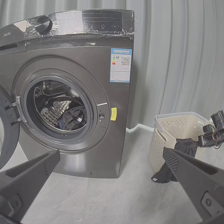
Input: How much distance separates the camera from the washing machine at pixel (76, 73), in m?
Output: 0.348
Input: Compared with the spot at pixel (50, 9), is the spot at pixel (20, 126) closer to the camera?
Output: Yes.
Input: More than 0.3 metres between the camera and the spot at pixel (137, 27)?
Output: Yes.
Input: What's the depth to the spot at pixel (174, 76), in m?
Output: 0.895
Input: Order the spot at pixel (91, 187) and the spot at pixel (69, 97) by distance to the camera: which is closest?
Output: spot at pixel (91, 187)
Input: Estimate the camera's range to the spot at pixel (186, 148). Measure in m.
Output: 0.447
